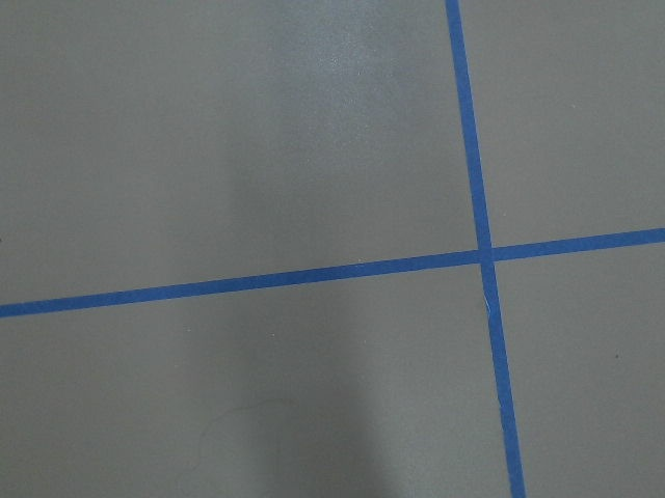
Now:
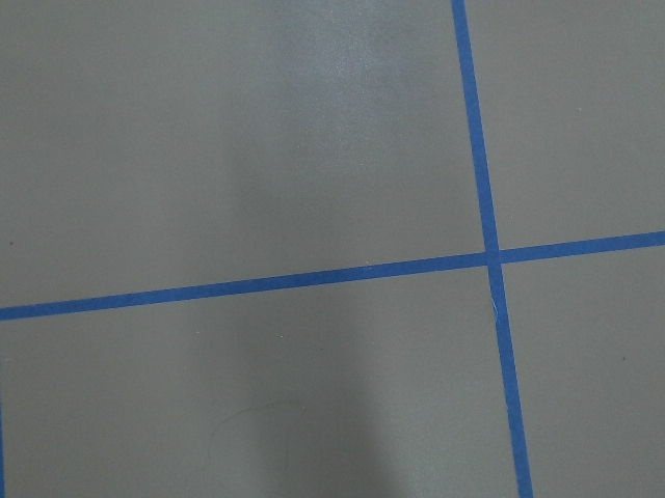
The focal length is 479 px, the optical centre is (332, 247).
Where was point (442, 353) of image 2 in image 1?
[434, 351]
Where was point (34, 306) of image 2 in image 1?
[24, 304]
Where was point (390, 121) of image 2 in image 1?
[382, 118]
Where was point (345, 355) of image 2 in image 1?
[337, 353]
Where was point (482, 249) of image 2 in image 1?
[475, 247]
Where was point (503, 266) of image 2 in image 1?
[495, 263]
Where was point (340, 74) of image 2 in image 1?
[332, 70]
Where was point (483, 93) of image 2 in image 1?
[477, 90]
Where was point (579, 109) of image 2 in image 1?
[573, 106]
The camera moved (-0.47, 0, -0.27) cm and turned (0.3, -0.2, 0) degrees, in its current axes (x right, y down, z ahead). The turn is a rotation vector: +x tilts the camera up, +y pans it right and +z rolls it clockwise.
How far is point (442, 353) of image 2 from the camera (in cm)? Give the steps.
Same point in image 1: (434, 351)
Lens distortion: small
With the camera's turn undone = (434, 351) rotated by (-0.3, 0.2, 0) degrees = (436, 354)
Disparity in x = 436 - 442 = -6 px, too small to triangulate
Depth by eye ~ 35.5 cm
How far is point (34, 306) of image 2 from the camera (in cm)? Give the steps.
Same point in image 1: (24, 304)
Lens distortion: small
With the camera's turn undone = (24, 304) rotated by (-0.3, 0.2, 0) degrees = (26, 306)
Disparity in x = 26 - 34 = -8 px, too small to triangulate
Depth by eye ~ 38.5 cm
